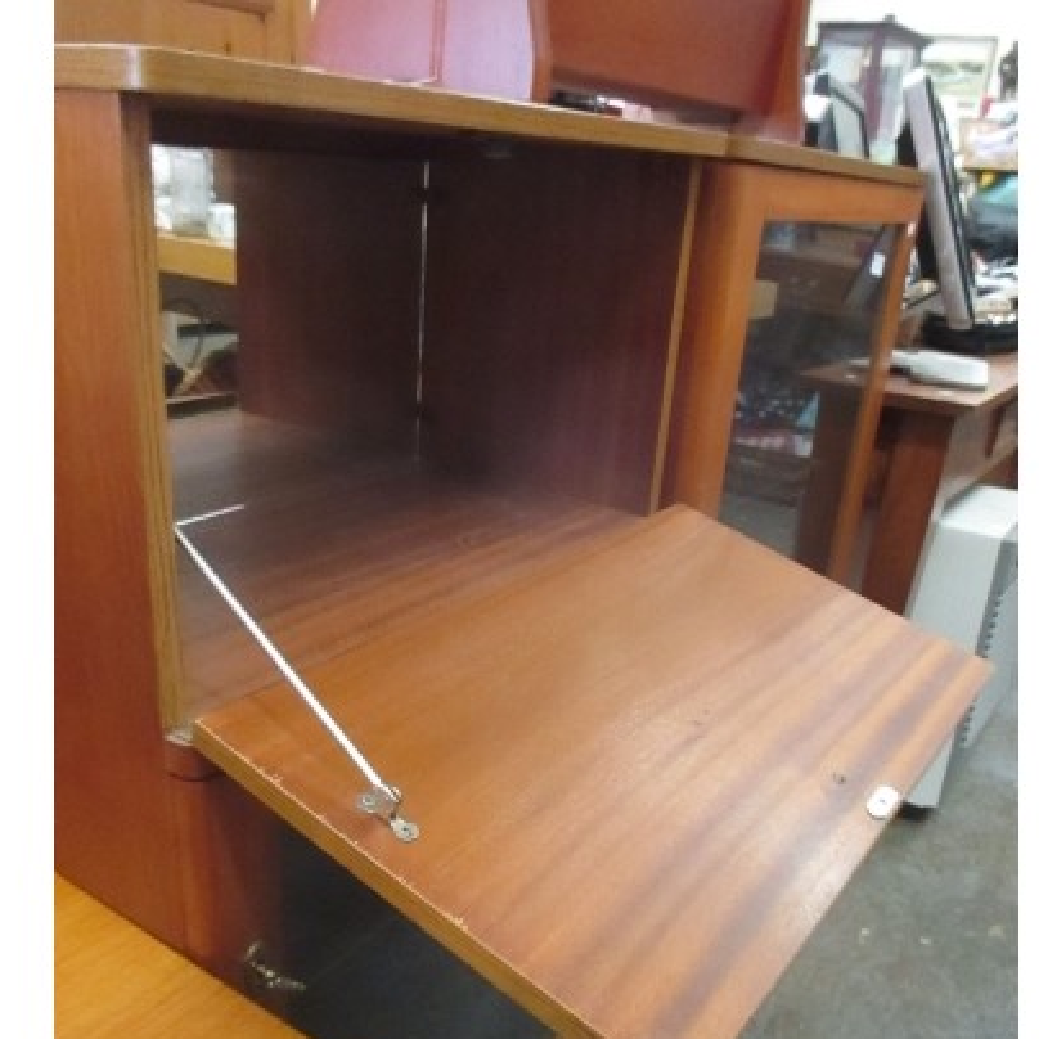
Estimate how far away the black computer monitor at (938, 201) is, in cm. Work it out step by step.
Endpoints: (917, 69), (960, 330)
Actual size ≈ 35.5 cm
Apparent size = √((960 − 917)² + (330 − 69)²) = 265 px
Focal length ≈ 1030 px
Depth = focal length × actual size ÷ apparent size = 1030 × 35.5 ÷ 265 = 138.0 cm
